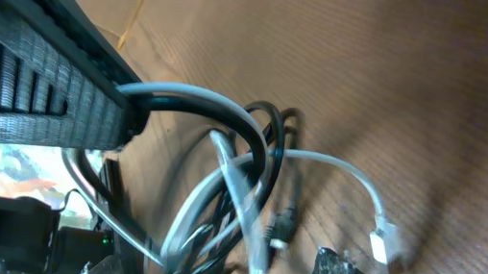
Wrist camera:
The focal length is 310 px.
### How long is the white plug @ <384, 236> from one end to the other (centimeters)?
2.0 centimeters

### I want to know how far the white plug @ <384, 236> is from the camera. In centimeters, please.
16.2 centimeters

